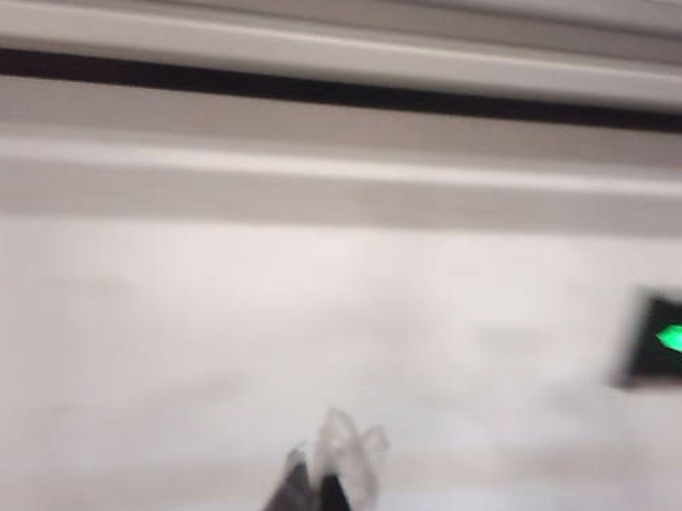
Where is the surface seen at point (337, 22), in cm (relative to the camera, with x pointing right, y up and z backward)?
(-0.2, 11.6, -30.7)

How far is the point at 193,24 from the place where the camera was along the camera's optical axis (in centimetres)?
27.5

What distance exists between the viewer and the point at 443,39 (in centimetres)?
32.0

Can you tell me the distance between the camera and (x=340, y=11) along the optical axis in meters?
0.308

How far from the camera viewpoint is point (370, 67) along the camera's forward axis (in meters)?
0.295

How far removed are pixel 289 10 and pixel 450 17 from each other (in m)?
0.084

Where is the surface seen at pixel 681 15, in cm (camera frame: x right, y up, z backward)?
(19.6, 13.8, -34.8)

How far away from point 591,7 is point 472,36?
0.071 meters

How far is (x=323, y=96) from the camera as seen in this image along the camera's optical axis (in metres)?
0.312

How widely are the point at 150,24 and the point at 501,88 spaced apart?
0.555 feet

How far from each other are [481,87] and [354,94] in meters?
0.065

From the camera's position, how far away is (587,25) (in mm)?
336

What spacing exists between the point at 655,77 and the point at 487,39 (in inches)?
3.44

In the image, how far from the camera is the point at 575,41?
0.338 metres

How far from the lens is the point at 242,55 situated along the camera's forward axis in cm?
28.6

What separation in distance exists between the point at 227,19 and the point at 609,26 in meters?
0.210

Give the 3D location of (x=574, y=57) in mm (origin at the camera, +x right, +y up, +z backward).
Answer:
(127, 108, -331)

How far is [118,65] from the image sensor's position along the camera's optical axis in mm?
286
